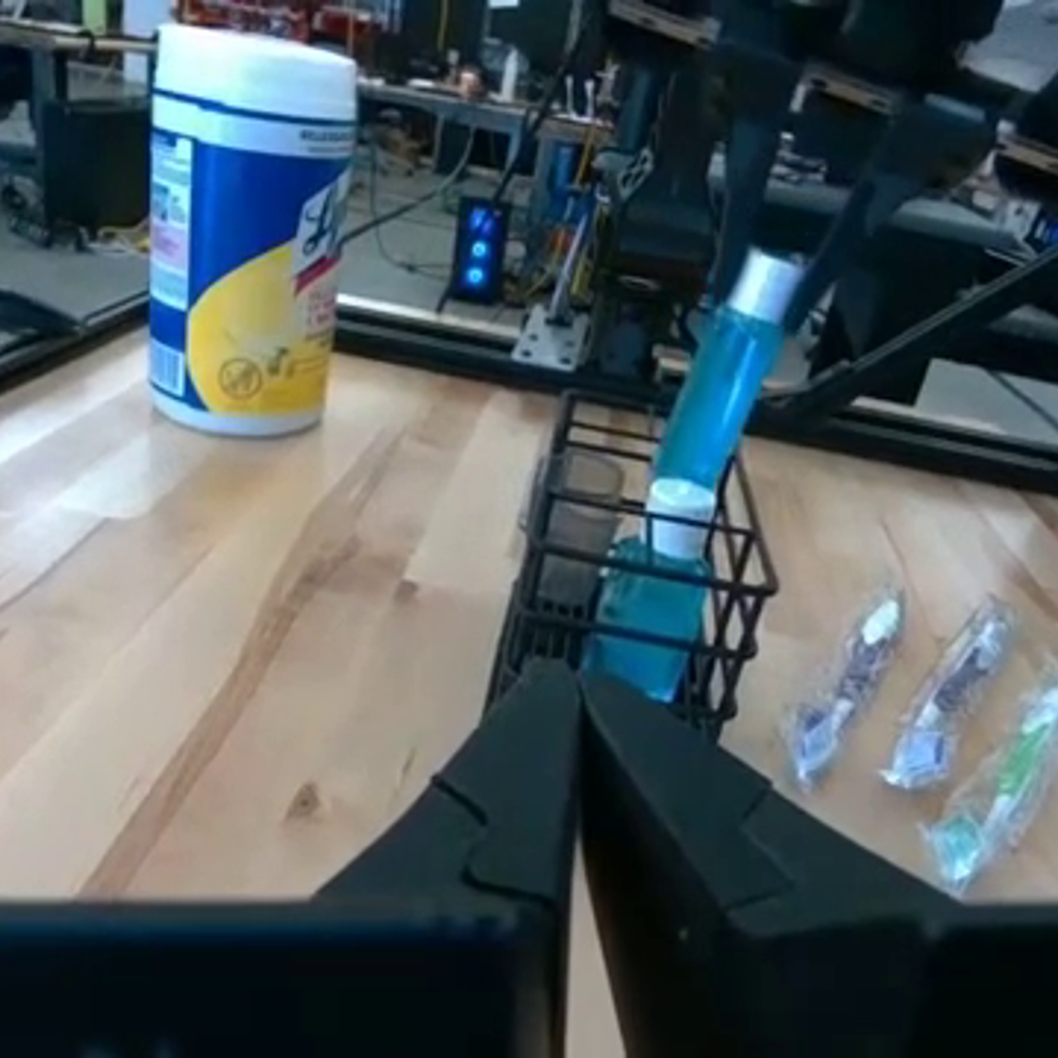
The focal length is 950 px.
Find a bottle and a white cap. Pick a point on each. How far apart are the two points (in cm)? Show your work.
Bottle: pixel (736, 357), depth ≈ 33.9 cm
White cap: pixel (677, 498), depth ≈ 35.6 cm
Difference in the image plane ≈ 5.3 cm
Depth difference = 35.6 - 33.9 = 1.7 cm
Distance = √(difference in the image plane² + depth difference²) = √(5.3² + 1.7²) = 5.6 cm
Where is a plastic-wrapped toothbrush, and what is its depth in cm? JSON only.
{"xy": [821, 715], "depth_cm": 47.0}
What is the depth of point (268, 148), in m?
0.537
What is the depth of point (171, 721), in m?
0.399
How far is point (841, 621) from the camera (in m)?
0.557
